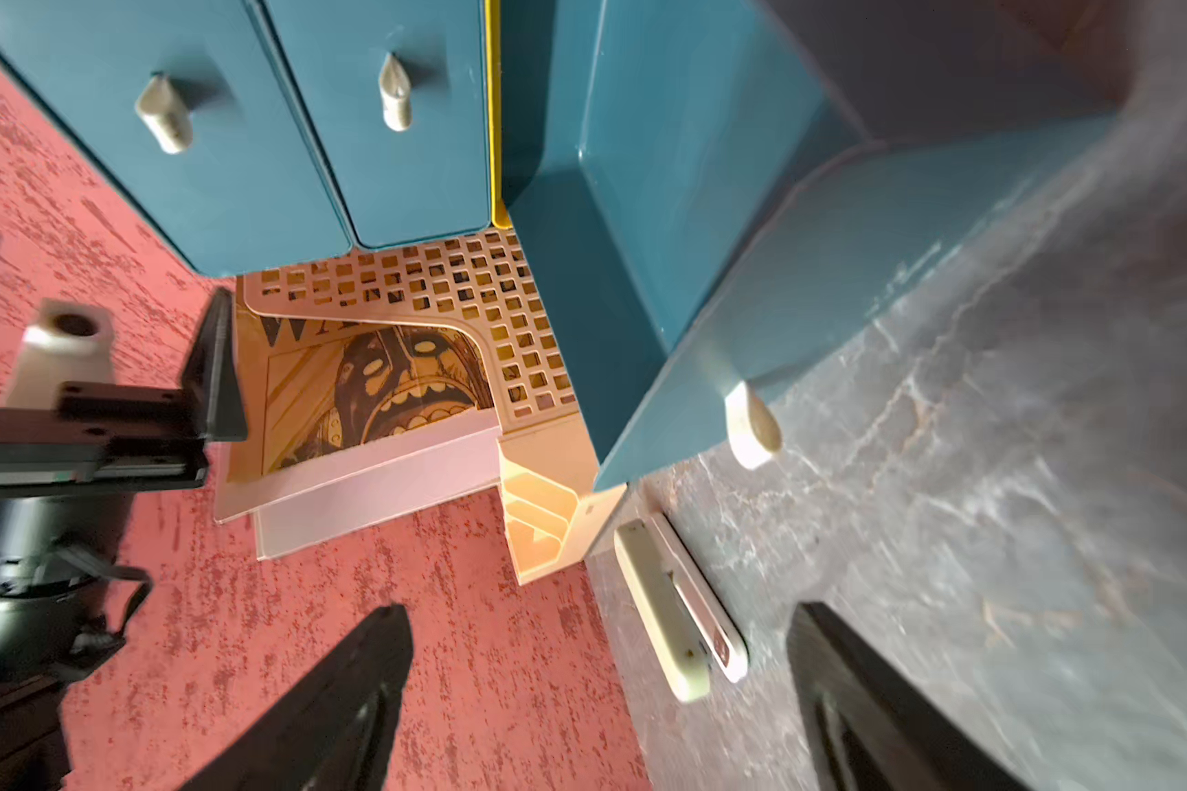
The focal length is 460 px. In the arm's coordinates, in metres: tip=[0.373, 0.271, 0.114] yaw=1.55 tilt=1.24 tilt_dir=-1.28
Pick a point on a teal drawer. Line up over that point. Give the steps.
Teal drawer: at (84, 31)
Going straight down, the gripper lands at: (963, 483)
Error right in the image ≈ -0.177 m
Error up in the image ≈ 0.077 m
Image right, in the arm's axes = (cos(yaw), sin(yaw)) = (cos(1.55), sin(1.55)) = (0.021, 1.000)
Image up, in the arm's axes = (-sin(yaw), cos(yaw)) = (-1.000, 0.021)
Move = error right · image right + error up · image up = -0.177 · (0.021, 1.000) + 0.077 · (-1.000, 0.021) = (-0.081, -0.175) m
New position = tip + move = (0.373, 0.271) + (-0.081, -0.175) = (0.292, 0.096) m
Distance to move = √((-0.081)² + (-0.175)²) = 0.193 m
Lined up before the move (within 0.02 m)? 0.193 ≥ 0.02, so no
